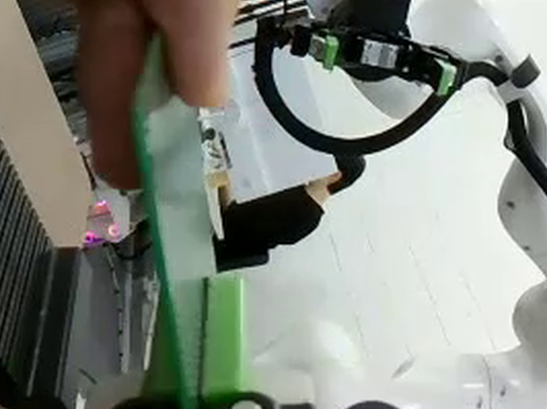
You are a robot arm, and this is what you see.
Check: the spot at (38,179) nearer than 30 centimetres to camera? nope
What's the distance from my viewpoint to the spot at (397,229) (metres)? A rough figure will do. 4.26 metres
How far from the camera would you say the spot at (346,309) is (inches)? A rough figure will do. 155 inches
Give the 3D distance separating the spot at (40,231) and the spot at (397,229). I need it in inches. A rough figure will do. 148 inches
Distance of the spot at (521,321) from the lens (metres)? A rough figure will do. 0.92 metres
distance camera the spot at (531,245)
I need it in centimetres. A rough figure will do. 84 centimetres
